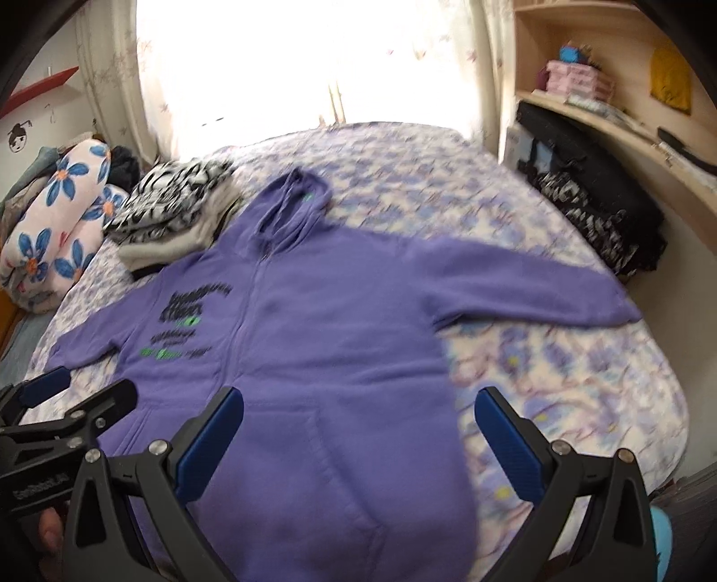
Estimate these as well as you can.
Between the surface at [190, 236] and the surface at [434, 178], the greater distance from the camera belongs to the surface at [434, 178].
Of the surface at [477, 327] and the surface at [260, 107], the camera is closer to the surface at [477, 327].
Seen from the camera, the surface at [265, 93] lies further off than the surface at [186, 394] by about 751 mm.
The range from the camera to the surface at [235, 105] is 1051 mm.
